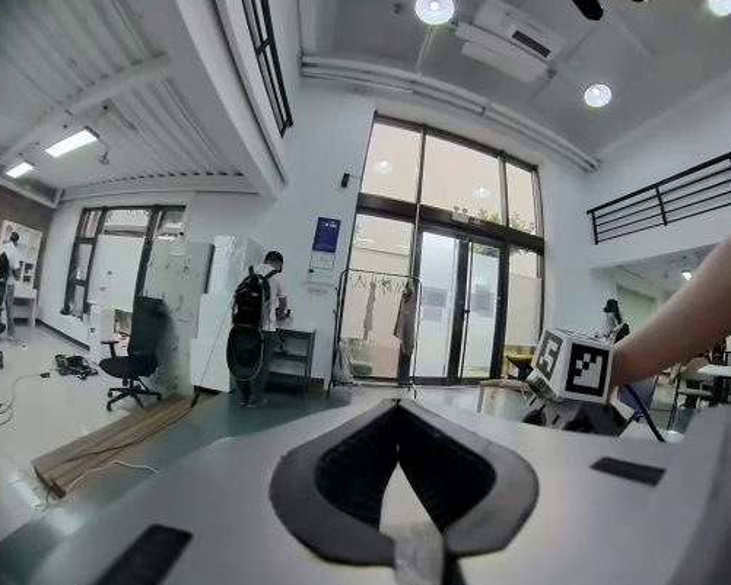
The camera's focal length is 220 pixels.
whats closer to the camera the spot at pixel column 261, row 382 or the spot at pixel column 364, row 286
The spot at pixel column 261, row 382 is closest.

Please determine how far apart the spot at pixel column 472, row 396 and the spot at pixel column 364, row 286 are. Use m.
2.08 meters

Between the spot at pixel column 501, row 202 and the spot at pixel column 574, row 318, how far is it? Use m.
My estimate is 2.52 meters.

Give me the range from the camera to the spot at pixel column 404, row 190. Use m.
Maybe 3.15 meters.

